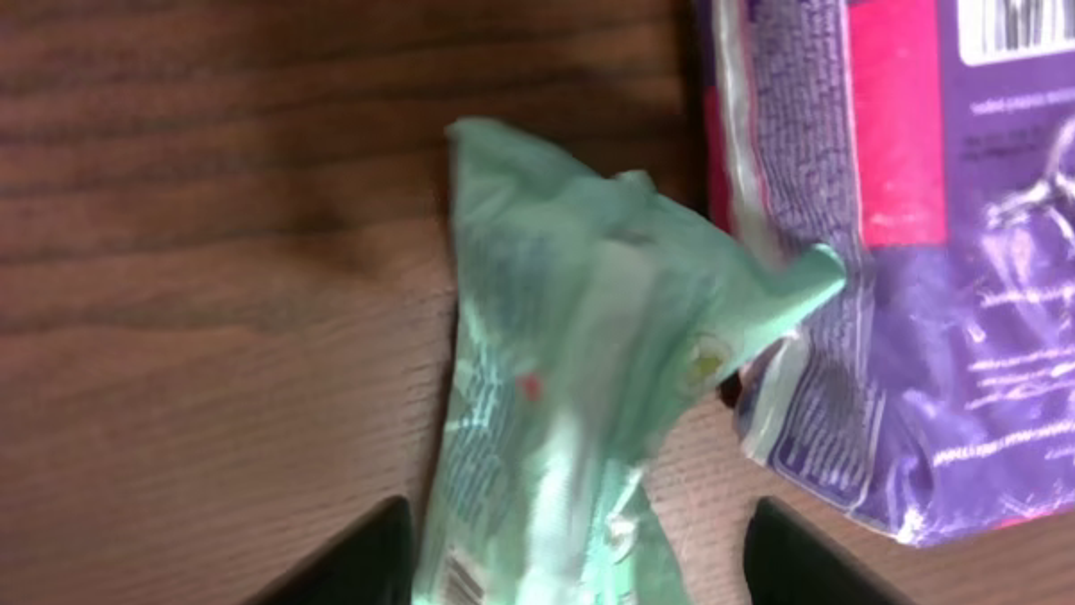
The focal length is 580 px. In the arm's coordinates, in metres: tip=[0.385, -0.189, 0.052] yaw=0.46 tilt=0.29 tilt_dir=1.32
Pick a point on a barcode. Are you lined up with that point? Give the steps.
Barcode: pixel (1011, 29)
Going straight down, the gripper lands at: (528, 398)
Offset right in the picture ≈ 0.068 m
Offset up in the picture ≈ 0.078 m
Picture right, in the arm's axes = (cos(yaw), sin(yaw)) = (cos(0.46), sin(0.46)) = (0.896, 0.444)
Picture up, in the arm's axes = (-sin(yaw), cos(yaw)) = (-0.444, 0.896)
Move = offset right * picture right + offset up * picture up = 0.068 * (0.896, 0.444) + 0.078 * (-0.444, 0.896) = (0.026, 0.100) m
Goal = tip + move = (0.385, -0.189) + (0.026, 0.100) = (0.411, -0.089) m
Length of the move = sqrt(0.026^2 + 0.100^2) = 0.103 m
Lined up (within 0.02 m)? 0.103 >= 0.02, so no
